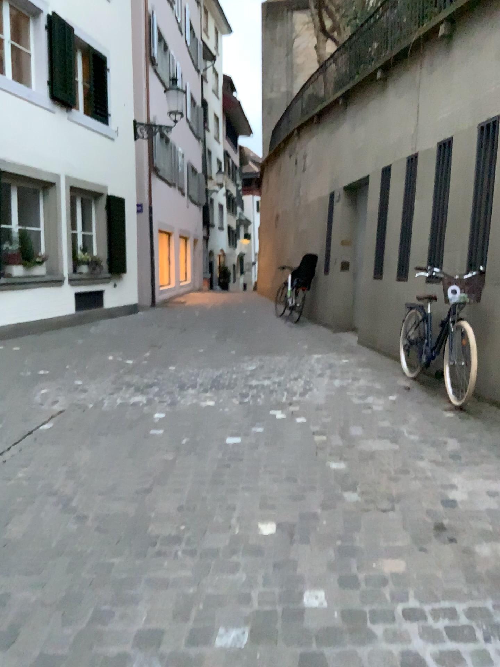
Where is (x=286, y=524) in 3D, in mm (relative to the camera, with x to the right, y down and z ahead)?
(186, 979, 2770)

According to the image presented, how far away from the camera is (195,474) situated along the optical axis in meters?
3.46

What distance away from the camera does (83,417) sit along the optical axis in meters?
4.78

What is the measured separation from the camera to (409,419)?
4.51m

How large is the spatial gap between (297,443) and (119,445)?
50.4 inches

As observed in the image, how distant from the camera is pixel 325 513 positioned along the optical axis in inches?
113

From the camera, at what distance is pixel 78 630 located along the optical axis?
1983 mm

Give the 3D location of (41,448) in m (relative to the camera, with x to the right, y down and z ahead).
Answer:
(-1.50, 0.89, 4.05)

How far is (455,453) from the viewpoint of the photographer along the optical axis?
370 cm

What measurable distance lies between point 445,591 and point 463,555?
315 mm

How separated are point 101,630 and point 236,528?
0.89 meters

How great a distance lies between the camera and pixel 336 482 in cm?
328

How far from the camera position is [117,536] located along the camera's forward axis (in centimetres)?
268

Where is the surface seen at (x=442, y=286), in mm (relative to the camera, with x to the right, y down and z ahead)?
(1698, -347, 4895)

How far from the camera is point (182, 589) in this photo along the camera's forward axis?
2230 millimetres

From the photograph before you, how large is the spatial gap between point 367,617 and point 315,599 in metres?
0.21
